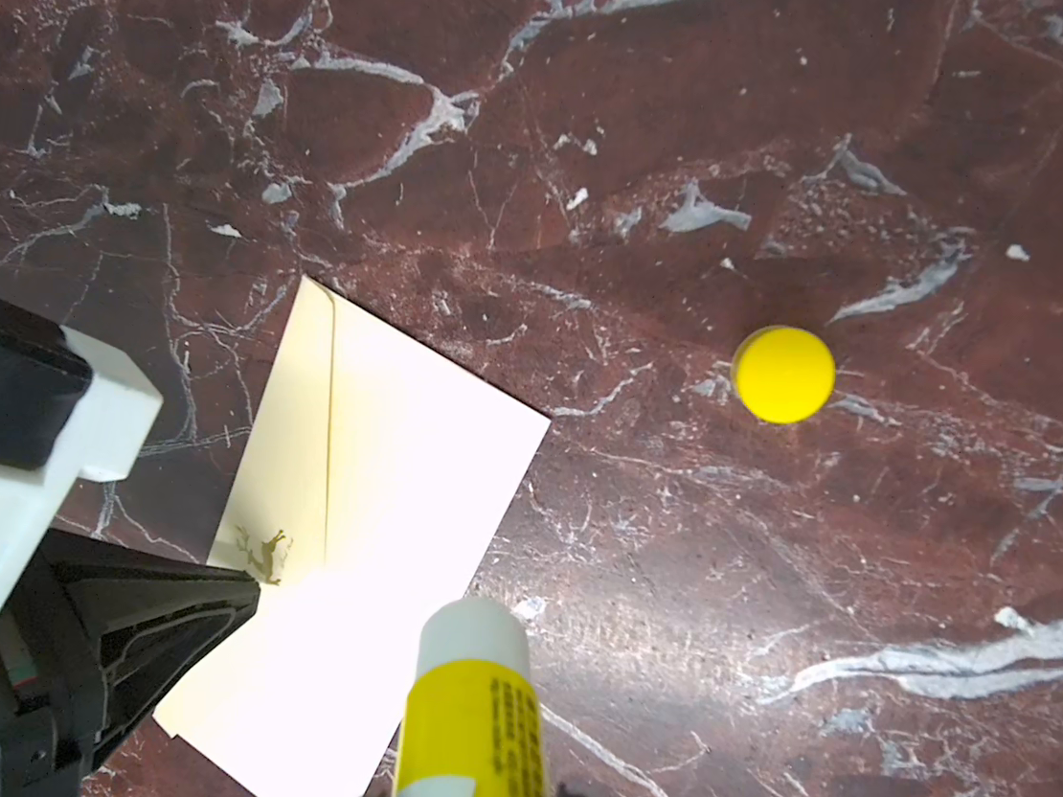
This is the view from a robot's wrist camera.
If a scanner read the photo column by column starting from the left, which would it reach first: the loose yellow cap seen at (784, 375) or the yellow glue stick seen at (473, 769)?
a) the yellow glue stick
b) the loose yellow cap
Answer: a
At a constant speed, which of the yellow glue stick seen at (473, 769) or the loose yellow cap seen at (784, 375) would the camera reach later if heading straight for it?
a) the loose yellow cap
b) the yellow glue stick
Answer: a
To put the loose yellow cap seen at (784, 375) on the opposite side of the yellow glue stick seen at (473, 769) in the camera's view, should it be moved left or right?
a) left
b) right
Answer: a
